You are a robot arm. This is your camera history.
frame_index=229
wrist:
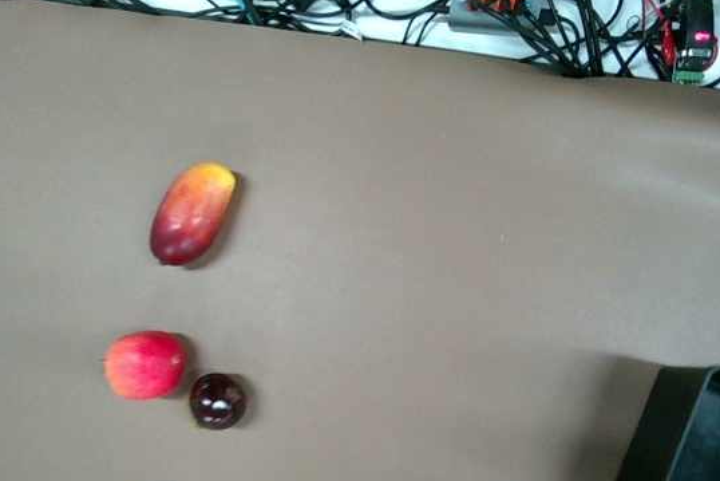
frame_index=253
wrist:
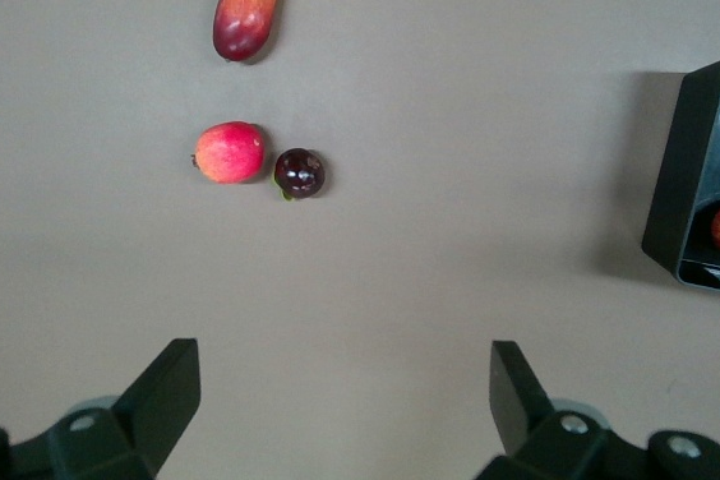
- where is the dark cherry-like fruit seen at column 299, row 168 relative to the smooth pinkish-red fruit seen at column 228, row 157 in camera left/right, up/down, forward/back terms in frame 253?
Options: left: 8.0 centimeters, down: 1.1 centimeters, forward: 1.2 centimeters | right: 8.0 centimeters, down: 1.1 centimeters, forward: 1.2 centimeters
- right: 8.0 centimeters, down: 1.1 centimeters, forward: 1.2 centimeters
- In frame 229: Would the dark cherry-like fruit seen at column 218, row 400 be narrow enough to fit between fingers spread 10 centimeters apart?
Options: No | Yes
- Yes
